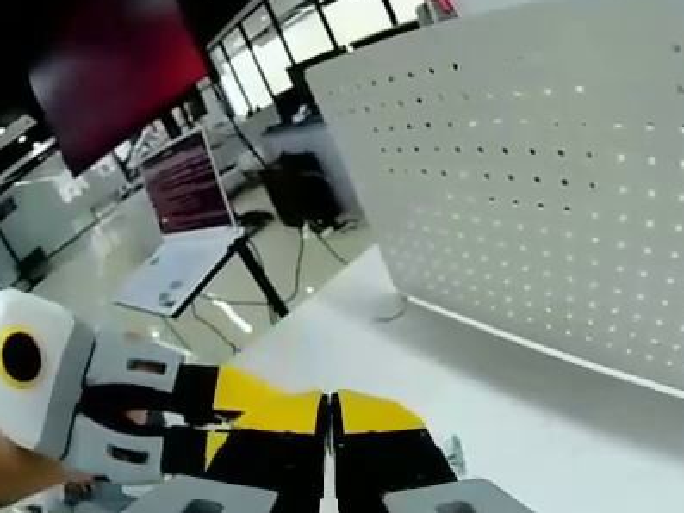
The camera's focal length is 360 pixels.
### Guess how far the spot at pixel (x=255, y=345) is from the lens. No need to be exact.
Roughly 62 cm.

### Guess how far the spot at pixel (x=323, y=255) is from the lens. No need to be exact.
Roughly 248 cm.

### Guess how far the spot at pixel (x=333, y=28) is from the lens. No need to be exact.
Roughly 384 cm.

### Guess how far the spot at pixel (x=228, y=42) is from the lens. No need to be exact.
Roughly 503 cm.

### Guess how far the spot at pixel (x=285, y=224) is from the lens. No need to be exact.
Roughly 307 cm.

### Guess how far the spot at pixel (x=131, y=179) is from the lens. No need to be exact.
Roughly 454 cm.

